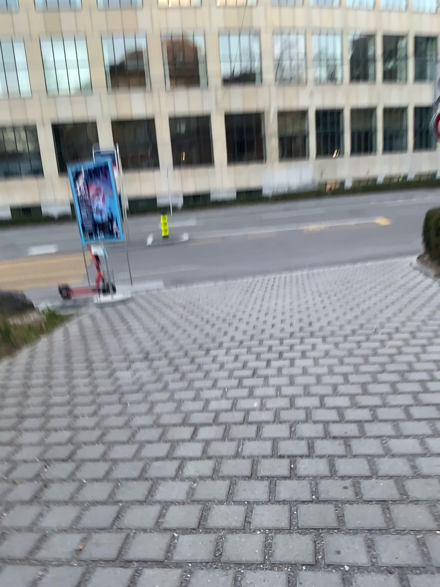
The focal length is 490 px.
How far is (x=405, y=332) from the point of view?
175 inches

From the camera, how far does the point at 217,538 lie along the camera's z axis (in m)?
2.02

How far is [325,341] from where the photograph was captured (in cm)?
446

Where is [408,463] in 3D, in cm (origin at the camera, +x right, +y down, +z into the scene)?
(94, 88, 244)

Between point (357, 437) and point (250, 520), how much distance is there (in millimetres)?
896

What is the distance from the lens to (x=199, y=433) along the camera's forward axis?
2.97 m

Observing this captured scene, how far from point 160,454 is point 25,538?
2.67 feet

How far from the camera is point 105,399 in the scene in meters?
3.64

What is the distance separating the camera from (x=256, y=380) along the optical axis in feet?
12.2

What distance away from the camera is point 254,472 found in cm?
248

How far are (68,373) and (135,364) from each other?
0.58 meters

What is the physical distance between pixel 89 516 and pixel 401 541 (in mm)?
1357

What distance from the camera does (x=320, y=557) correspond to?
1.86 meters

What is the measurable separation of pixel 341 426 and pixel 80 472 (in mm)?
1493

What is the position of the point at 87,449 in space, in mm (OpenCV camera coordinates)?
(-778, 957, 2891)

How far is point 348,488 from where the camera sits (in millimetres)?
2275

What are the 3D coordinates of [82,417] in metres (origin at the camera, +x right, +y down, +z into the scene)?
(-0.93, 0.89, 3.35)
